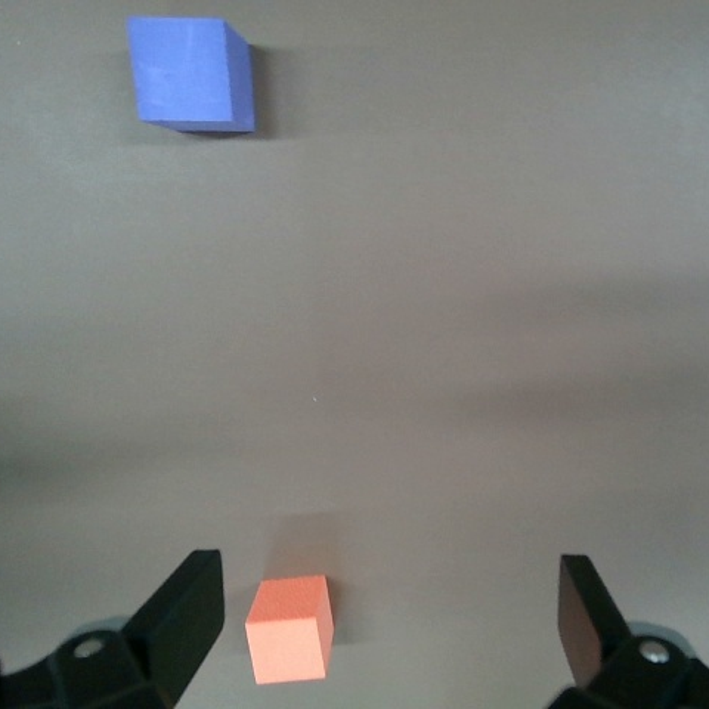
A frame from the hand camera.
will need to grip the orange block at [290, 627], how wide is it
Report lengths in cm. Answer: I'd put it at 7.6 cm.
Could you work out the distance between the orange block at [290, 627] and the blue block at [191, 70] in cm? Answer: Around 43.0 cm.
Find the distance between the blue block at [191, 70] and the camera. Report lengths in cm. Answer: 36.0 cm.
